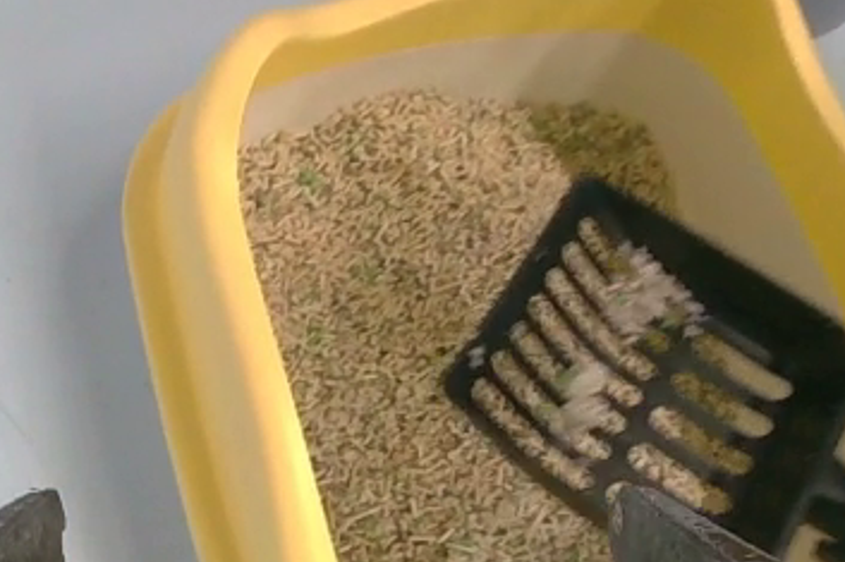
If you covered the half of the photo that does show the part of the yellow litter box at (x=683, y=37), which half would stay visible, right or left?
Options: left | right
left

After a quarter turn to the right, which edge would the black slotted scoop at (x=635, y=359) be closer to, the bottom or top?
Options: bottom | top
bottom

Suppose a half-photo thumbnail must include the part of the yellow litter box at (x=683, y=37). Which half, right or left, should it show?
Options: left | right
right

